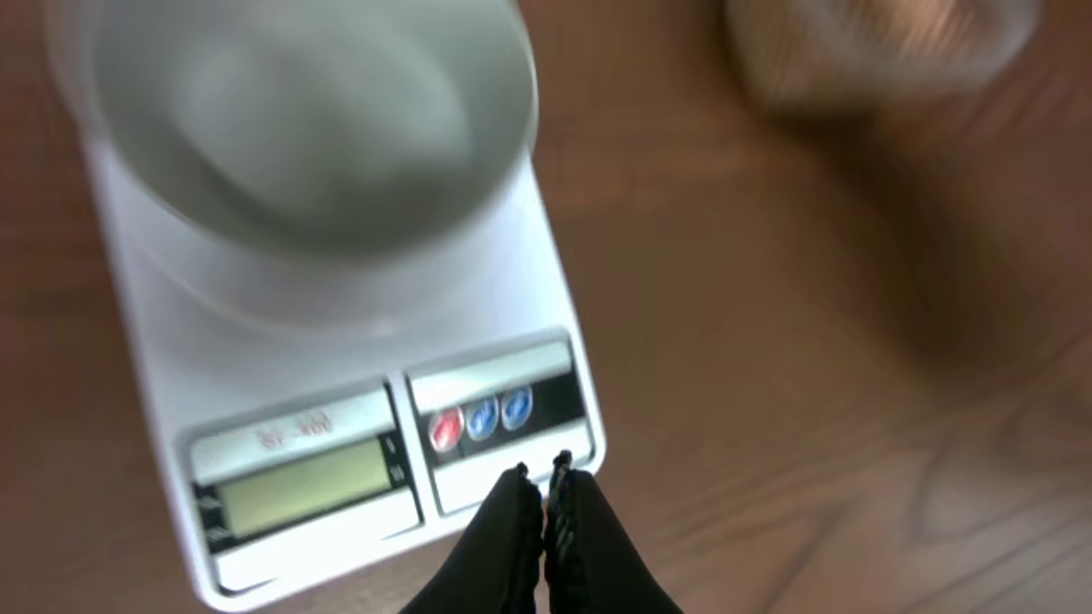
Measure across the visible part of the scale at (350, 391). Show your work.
Actual size ≈ 15.4 cm
Opposite edges: (140, 381), (565, 281)
Size in the image = √((565 − 140)² + (381 − 281)²) = 437 px
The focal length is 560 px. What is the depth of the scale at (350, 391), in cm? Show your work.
Depth = focal length × actual size ÷ size in the image = 560 × 15.4 ÷ 437 = 19.7 cm
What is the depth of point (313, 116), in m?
0.196
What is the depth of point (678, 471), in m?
0.262
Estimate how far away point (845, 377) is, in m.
0.310
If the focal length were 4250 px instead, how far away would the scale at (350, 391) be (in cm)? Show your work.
Depth = focal length × actual size ÷ size in the image = 4250 × 15.4 ÷ 437 = 149.8 cm
